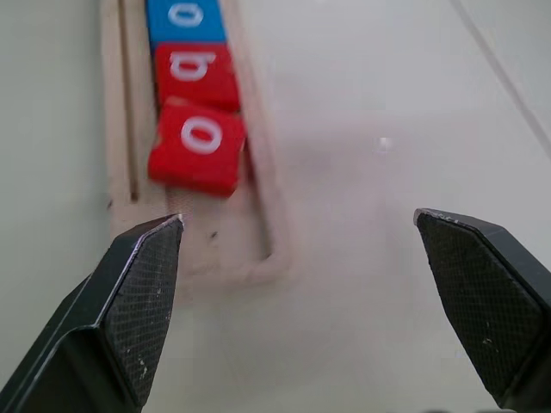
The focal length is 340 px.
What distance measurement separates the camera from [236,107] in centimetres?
12.8

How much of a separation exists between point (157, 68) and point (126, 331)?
9.9 cm

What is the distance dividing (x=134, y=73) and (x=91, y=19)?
3.7 cm

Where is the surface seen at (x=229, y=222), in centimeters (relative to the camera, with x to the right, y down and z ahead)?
(-1.4, 0.6, 11.5)

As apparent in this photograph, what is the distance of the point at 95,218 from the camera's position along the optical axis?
10.8cm

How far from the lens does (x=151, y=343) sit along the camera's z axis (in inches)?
2.84

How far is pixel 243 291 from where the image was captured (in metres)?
0.107

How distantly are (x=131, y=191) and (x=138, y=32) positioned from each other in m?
0.071

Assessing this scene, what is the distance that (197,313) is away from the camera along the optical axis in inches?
3.96

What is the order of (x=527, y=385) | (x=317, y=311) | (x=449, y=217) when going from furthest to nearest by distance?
(x=317, y=311)
(x=449, y=217)
(x=527, y=385)

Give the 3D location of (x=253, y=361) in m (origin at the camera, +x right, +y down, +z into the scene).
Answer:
(-0.005, 0.045, 0.098)

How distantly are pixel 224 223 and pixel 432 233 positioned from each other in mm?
64

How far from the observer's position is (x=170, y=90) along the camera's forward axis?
4.80 inches

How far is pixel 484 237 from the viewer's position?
2.81 inches

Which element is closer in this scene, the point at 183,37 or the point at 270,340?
the point at 270,340

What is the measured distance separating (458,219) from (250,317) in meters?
0.064

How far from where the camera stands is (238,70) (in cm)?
14.1

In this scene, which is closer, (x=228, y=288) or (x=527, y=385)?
(x=527, y=385)

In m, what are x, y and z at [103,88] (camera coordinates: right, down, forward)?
(-0.063, -0.045, 0.127)

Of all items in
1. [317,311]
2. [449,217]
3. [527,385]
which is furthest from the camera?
[317,311]

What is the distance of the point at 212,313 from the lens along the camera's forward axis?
102 mm

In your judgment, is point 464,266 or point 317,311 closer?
point 464,266
